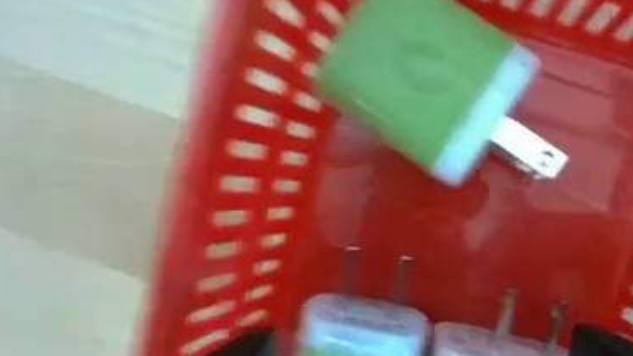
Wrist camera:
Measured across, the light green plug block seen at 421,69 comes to 3.7 cm.
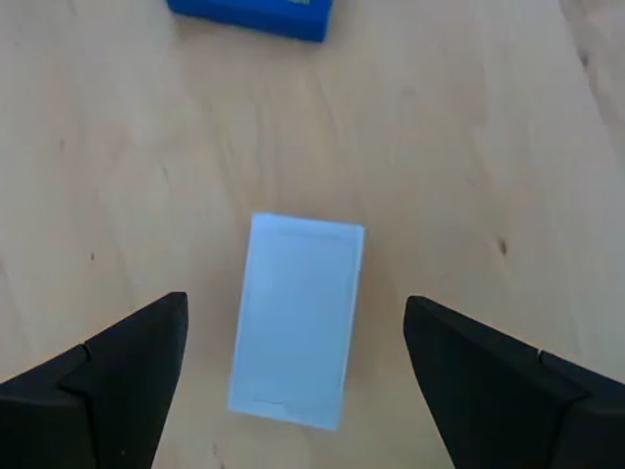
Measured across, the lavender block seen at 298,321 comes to 3.4 cm.
